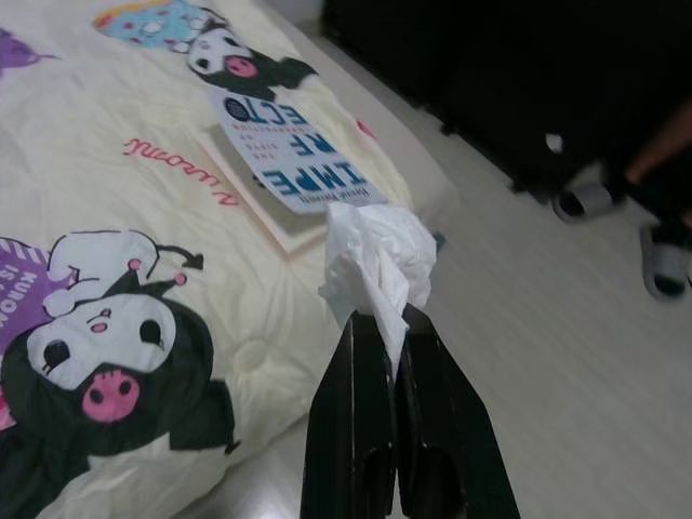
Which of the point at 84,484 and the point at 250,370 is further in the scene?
the point at 250,370

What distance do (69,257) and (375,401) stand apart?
15.69 inches

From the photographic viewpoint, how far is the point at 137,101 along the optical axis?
0.539 m

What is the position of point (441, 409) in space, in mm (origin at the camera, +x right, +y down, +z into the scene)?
(16, 25, 70)

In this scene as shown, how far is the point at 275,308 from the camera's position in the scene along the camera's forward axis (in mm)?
454

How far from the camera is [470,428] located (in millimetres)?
68

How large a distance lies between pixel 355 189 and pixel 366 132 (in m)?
0.123

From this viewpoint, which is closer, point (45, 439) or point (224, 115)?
point (45, 439)

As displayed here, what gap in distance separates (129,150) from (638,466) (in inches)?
43.47

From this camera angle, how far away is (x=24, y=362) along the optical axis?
328 mm

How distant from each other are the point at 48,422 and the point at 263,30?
2.039 ft

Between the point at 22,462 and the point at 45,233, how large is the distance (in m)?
0.189

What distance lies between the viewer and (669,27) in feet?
2.846

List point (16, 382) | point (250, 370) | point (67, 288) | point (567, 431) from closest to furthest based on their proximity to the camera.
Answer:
point (16, 382) → point (67, 288) → point (250, 370) → point (567, 431)

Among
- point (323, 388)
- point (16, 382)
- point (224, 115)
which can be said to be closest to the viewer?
point (323, 388)

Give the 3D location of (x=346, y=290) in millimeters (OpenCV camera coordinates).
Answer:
(1, 9, 104)

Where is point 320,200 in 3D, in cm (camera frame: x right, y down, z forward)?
(-2.7, -6.0, 49.2)

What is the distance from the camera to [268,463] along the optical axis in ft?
2.541

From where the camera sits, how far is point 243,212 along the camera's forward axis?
48.8 centimetres

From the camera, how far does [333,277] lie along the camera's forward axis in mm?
109

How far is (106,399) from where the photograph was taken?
0.350 metres

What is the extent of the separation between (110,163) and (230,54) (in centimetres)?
27.4
